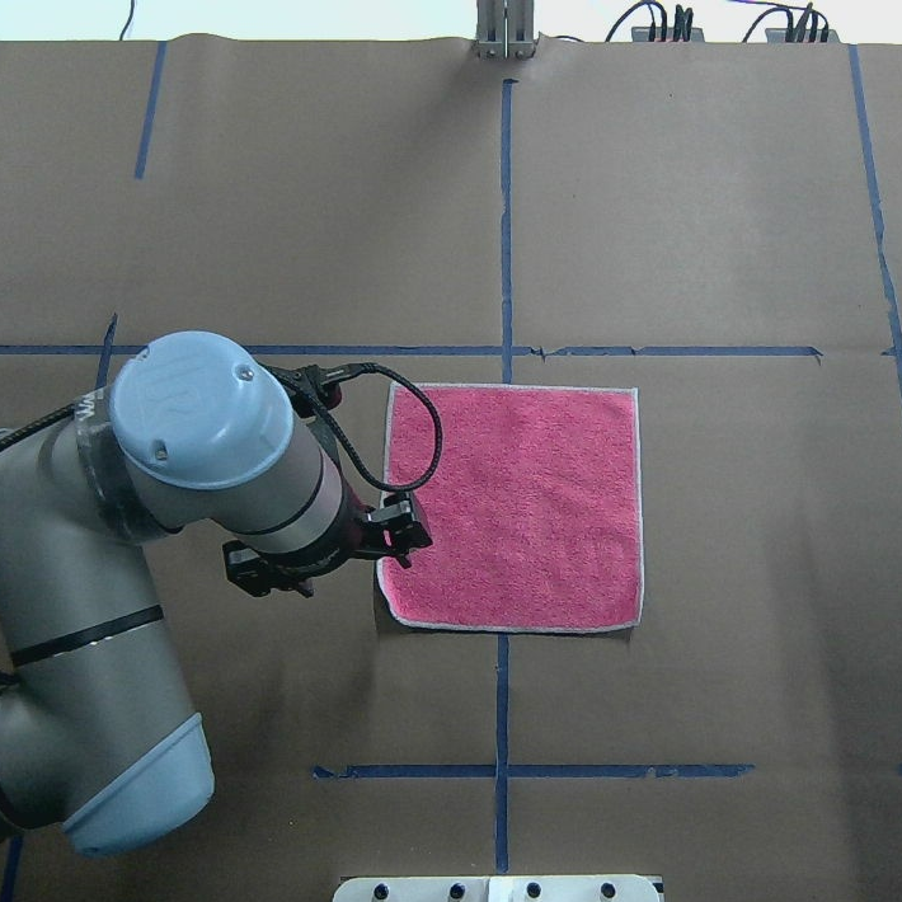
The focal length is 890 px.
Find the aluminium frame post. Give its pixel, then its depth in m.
(504, 27), 0.989 m
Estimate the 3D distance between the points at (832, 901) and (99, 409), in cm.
66.3
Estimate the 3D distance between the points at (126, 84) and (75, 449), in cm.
75.2
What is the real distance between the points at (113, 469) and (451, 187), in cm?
62.6
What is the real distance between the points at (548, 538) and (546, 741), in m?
0.181
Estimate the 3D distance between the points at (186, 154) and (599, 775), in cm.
77.6
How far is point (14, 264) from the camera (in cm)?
93.1
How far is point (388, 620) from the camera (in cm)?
80.1
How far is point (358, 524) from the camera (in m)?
0.601
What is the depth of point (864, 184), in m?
0.974
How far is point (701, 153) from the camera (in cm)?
98.3
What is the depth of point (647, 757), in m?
0.760
